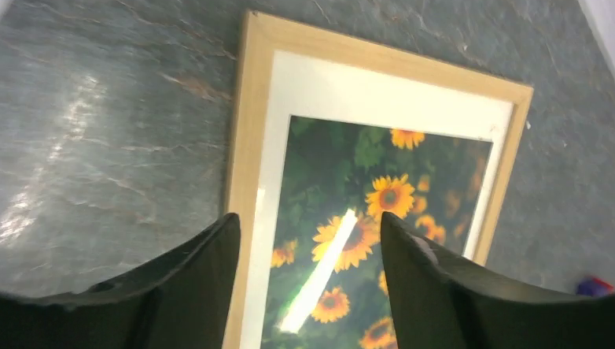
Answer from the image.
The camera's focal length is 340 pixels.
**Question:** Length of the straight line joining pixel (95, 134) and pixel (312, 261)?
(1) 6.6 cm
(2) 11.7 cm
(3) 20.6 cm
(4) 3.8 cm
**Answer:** (3) 20.6 cm

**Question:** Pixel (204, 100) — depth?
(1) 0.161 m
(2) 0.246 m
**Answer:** (2) 0.246 m

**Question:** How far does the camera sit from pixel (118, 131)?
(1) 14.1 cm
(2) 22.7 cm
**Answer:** (2) 22.7 cm

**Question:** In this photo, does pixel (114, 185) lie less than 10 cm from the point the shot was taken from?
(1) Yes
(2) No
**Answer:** (2) No

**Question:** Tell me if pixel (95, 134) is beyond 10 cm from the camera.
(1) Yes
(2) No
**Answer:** (1) Yes

